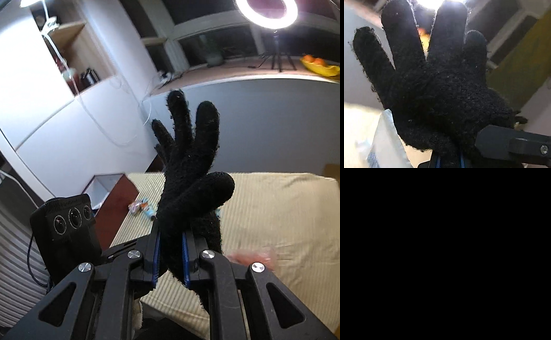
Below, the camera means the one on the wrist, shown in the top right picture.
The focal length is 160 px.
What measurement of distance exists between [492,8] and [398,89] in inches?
80.14

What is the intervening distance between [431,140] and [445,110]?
0.024 m

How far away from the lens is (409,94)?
0.113m

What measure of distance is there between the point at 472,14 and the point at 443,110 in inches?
72.16

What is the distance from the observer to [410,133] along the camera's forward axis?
0.114 metres

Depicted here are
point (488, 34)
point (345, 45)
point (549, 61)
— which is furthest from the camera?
point (488, 34)

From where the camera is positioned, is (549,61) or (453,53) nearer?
(453,53)

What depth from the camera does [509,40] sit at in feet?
7.091

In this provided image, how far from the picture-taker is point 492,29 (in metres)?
2.023

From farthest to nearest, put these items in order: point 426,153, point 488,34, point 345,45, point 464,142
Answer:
point 488,34, point 345,45, point 426,153, point 464,142

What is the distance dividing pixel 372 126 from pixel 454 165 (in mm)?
284

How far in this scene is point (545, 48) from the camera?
1.482 m

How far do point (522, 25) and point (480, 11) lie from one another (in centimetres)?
79.3

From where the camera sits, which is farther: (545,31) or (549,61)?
(549,61)

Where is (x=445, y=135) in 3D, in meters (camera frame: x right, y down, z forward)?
(-0.002, 0.037, 0.109)

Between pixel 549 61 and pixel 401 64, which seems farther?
pixel 549 61

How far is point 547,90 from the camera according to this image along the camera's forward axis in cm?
189.1

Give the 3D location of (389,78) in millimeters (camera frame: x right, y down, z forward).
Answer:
(-47, -6, 121)

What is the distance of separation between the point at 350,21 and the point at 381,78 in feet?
1.722

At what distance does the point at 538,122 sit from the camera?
6.051ft

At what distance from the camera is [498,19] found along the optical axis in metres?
1.962

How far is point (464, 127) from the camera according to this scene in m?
0.102

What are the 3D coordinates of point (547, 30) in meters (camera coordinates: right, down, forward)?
(1.026, -0.608, 1.328)
